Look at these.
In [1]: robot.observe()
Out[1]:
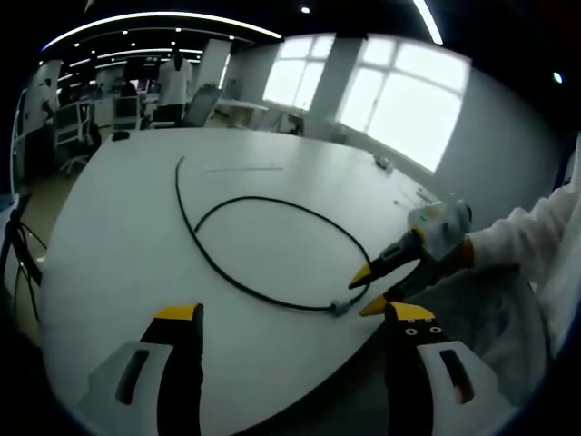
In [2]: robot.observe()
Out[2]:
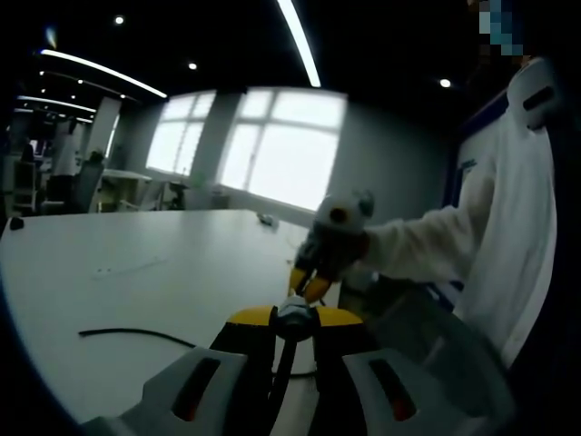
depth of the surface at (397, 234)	31.7cm
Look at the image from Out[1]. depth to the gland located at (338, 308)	26.5cm
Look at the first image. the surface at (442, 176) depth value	170.3cm
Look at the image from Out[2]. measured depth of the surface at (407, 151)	202.5cm
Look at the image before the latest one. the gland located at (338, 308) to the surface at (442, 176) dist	229.3cm
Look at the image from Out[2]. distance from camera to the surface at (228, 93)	260.6cm
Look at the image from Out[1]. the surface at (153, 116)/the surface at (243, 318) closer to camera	the surface at (243, 318)
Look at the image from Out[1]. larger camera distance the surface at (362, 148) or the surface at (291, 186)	the surface at (362, 148)
